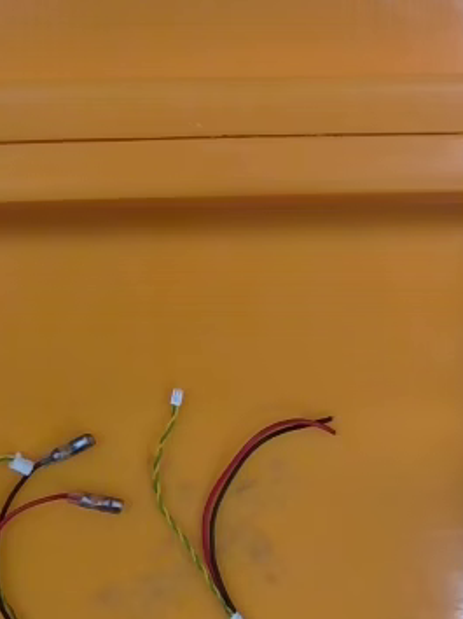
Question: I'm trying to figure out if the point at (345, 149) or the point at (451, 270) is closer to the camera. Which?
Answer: The point at (345, 149)

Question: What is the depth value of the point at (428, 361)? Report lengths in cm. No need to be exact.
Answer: 27 cm

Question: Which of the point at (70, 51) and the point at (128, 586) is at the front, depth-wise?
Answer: The point at (70, 51)

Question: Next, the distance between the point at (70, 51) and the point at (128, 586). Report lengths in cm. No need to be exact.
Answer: 21 cm

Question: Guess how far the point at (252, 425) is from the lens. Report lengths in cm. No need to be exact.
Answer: 27 cm

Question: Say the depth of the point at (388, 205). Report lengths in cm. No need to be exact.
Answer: 26 cm

